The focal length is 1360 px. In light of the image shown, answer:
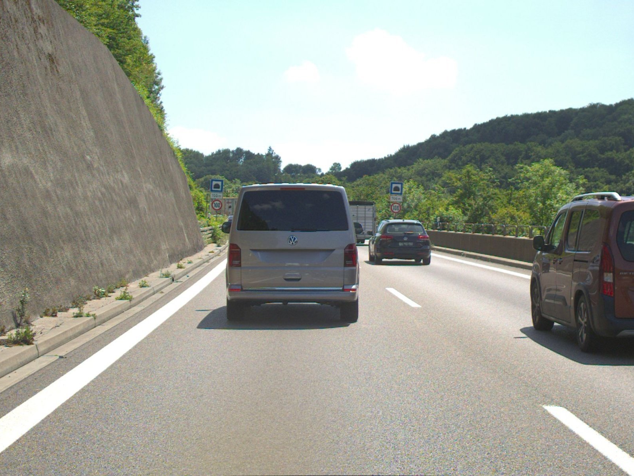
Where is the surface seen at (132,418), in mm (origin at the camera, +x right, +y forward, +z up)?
(-1385, 10197, -1343)

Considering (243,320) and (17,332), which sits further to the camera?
(243,320)

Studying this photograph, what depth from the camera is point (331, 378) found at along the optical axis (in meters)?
12.8

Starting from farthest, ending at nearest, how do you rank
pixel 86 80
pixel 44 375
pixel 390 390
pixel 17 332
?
pixel 86 80, pixel 17 332, pixel 44 375, pixel 390 390

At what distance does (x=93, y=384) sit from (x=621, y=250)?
5774 millimetres

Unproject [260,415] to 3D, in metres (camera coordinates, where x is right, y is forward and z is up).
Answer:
(-0.44, 10.40, -1.35)

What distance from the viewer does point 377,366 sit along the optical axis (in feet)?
45.7

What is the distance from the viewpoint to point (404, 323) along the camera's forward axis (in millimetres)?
19611

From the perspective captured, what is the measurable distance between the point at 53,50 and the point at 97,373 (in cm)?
1304

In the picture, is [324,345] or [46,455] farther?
[324,345]

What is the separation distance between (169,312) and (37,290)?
398 centimetres

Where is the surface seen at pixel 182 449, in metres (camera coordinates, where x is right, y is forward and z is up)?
(-0.87, 8.87, -1.37)

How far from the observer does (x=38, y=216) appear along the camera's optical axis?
61.6ft

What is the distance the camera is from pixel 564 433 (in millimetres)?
9839

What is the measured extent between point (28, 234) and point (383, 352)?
17.8 feet

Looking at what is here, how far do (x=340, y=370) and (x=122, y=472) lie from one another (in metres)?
5.55

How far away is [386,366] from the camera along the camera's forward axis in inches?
549

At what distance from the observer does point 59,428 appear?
9.66m

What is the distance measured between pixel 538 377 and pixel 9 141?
8603mm

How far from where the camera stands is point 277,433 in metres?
9.65

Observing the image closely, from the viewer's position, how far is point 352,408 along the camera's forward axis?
10.9 m

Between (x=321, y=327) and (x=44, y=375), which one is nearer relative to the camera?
(x=44, y=375)

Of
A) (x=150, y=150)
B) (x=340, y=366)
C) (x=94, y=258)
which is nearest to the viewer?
(x=340, y=366)
